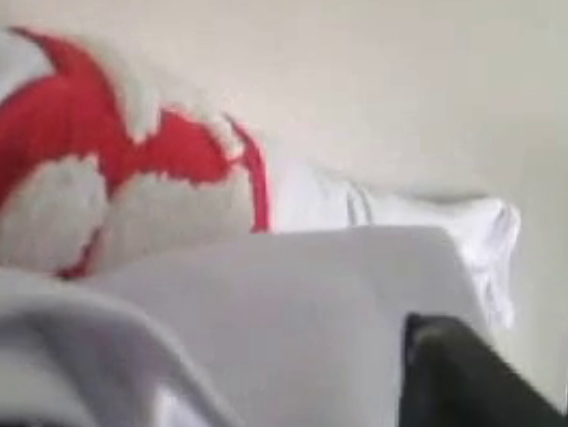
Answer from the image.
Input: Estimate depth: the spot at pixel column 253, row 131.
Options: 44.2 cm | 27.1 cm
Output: 27.1 cm
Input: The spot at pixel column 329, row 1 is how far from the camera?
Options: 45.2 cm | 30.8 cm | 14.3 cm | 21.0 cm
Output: 30.8 cm
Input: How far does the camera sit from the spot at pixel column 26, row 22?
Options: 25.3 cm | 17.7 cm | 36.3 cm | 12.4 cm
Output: 17.7 cm
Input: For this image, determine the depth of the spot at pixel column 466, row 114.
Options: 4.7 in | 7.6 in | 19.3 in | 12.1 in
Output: 19.3 in
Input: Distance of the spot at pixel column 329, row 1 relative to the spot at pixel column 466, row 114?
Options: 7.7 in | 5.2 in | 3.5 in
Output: 7.7 in
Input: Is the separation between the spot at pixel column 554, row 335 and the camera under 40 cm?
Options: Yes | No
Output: No
